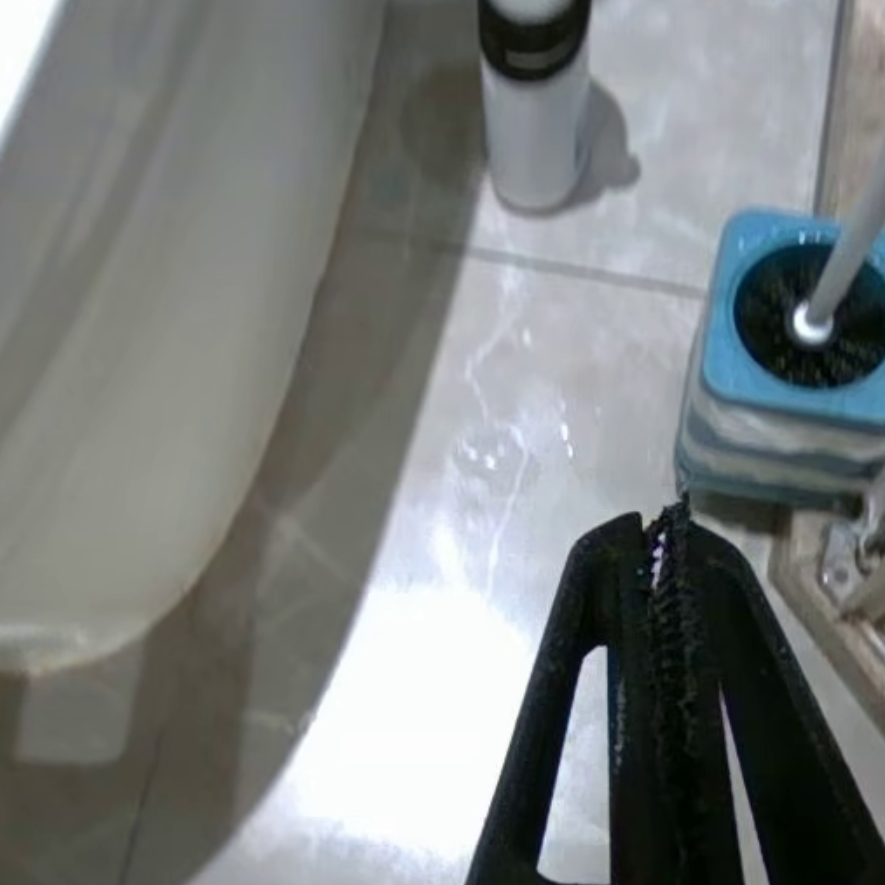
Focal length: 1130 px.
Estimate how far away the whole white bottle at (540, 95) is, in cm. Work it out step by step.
True span: about 5.5 cm
Edge pixels: (484, 95), (587, 95)
Span in pixels = 587 - 484 = 103 px
Distance = focal length * true span / span in pixels = 1130 * 5.5 / 103 = 60.3 cm
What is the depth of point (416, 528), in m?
0.67
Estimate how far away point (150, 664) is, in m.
0.66
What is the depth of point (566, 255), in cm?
70.2
